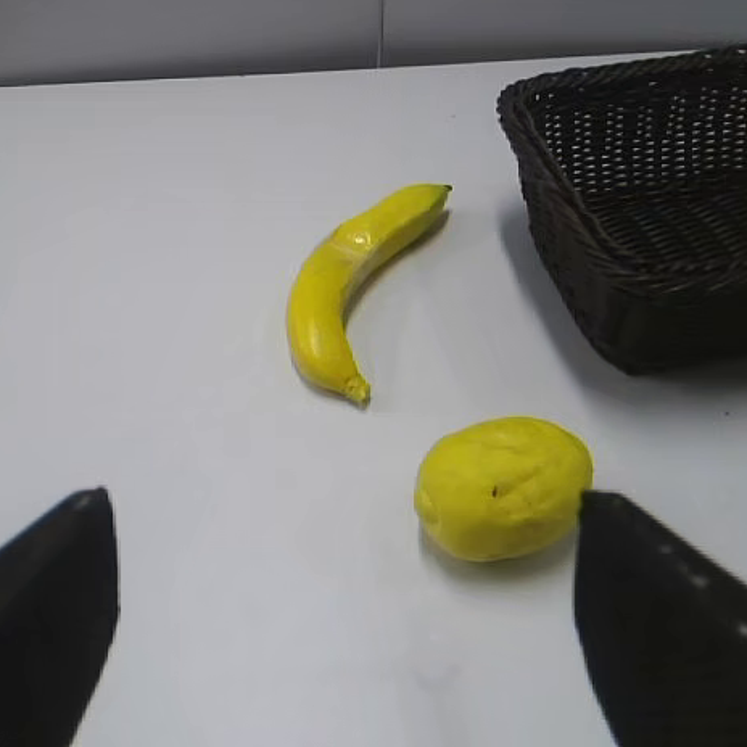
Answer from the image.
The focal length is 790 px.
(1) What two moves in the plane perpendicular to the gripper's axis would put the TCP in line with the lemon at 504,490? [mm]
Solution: Right by 74 mm; down by 116 mm.
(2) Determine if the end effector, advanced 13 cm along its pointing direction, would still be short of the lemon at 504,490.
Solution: Yes.
